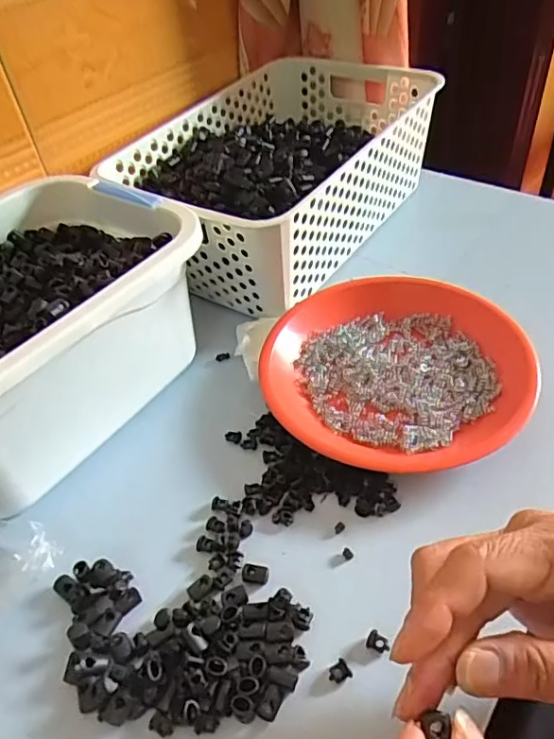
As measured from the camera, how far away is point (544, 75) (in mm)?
1440

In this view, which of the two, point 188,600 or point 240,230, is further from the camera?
point 240,230

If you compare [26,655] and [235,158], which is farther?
[235,158]

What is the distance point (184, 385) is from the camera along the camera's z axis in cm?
44.4

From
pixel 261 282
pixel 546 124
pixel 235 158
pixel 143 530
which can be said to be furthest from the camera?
pixel 546 124

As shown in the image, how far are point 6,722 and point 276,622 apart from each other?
5.69 inches

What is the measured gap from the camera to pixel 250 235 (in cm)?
41.0

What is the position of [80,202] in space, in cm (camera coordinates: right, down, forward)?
(-16.2, -13.8, 45.8)

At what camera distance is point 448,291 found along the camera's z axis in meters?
0.460

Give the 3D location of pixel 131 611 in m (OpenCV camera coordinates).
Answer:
(-0.082, 0.137, 0.315)

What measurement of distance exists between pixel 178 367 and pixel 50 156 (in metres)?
0.215

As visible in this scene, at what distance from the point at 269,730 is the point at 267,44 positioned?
0.614 m

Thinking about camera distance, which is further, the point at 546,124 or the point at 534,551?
the point at 546,124

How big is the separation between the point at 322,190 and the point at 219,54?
0.261m

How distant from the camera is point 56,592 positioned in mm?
326

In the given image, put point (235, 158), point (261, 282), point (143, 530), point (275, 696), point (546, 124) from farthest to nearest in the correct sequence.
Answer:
point (546, 124)
point (235, 158)
point (261, 282)
point (143, 530)
point (275, 696)

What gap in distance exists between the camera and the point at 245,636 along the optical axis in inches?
11.71

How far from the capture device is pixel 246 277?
0.454 metres

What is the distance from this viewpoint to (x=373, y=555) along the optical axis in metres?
0.334

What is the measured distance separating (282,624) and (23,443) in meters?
0.189

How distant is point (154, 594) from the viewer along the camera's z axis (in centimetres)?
32.2

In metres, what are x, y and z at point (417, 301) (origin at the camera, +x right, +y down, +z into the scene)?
(0.117, -0.057, 0.465)

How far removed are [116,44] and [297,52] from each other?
0.227m
